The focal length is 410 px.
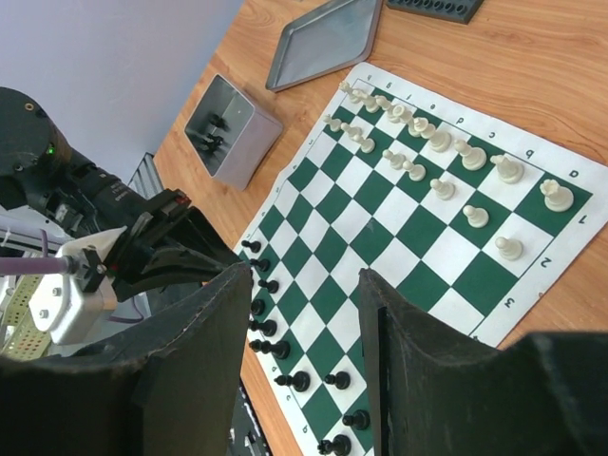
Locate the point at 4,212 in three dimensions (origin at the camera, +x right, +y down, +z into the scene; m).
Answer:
(-0.607, -0.032, 0.843)

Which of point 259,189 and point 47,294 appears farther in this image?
point 259,189

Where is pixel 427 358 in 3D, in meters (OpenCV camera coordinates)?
(0.019, 0.020, 0.063)

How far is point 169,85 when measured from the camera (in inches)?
34.10

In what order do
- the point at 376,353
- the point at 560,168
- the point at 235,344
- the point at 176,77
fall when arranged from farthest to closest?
1. the point at 176,77
2. the point at 560,168
3. the point at 235,344
4. the point at 376,353

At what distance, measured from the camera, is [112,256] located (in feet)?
0.981

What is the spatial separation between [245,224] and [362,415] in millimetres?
302

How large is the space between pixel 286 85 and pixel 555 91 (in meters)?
0.366

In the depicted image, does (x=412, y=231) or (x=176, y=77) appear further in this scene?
(x=176, y=77)

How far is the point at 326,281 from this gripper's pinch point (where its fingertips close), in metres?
0.271

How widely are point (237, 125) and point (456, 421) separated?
2.153ft

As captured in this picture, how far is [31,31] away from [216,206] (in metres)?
0.469

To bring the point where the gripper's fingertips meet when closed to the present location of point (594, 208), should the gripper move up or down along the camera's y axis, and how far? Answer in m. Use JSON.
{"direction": "up", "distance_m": 0.030}

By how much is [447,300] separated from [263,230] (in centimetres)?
26.9

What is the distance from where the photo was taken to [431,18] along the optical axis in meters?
0.424

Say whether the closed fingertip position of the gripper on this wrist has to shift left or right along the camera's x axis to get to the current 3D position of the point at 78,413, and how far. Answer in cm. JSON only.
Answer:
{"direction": "left", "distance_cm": 2.7}

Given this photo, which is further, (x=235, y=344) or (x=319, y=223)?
(x=319, y=223)

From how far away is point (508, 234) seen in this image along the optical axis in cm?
29.8

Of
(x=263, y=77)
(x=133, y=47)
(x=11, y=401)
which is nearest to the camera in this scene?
(x=11, y=401)

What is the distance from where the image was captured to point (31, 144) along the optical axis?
0.250 m

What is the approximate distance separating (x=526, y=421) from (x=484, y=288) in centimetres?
29.1

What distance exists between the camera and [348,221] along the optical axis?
0.421 metres

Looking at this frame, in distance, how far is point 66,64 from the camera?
30.31 inches

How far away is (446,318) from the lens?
314 mm

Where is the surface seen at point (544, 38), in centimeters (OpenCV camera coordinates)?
(19.9, -15.6, 32.5)

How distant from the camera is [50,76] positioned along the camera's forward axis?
30.40 inches

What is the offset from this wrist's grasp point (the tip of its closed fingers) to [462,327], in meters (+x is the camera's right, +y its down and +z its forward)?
(0.120, 0.058, 0.152)
